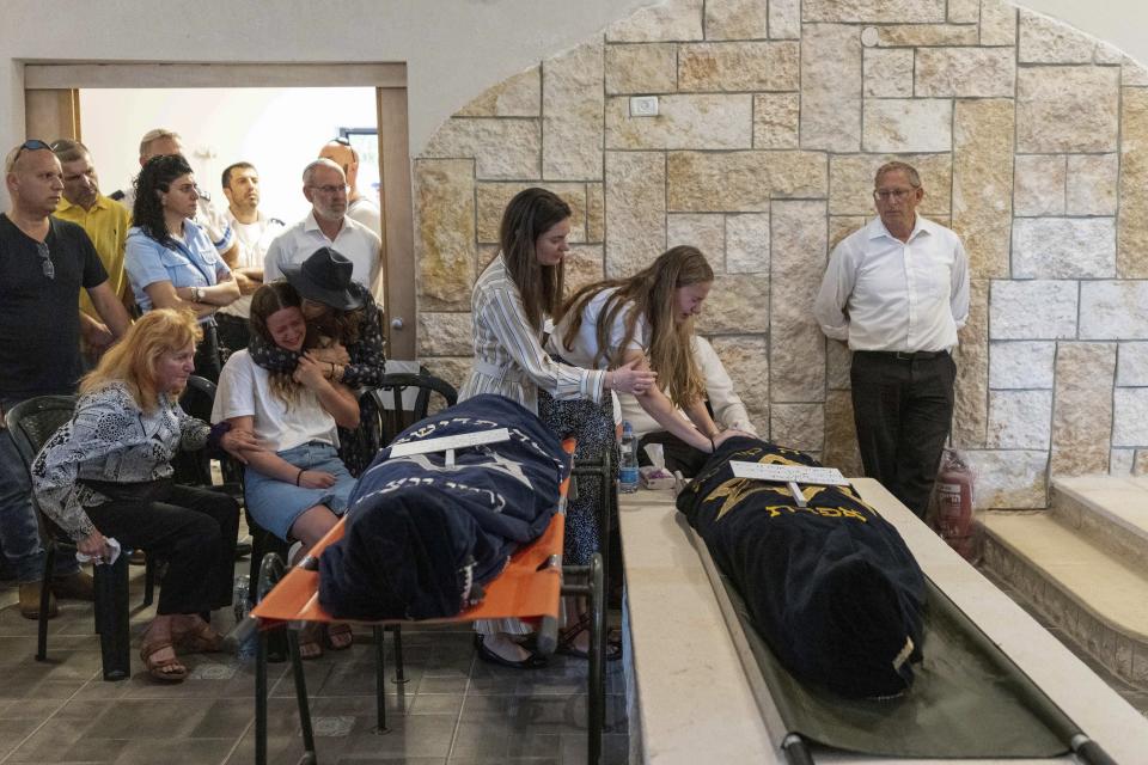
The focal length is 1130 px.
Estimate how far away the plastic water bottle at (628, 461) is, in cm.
366.6
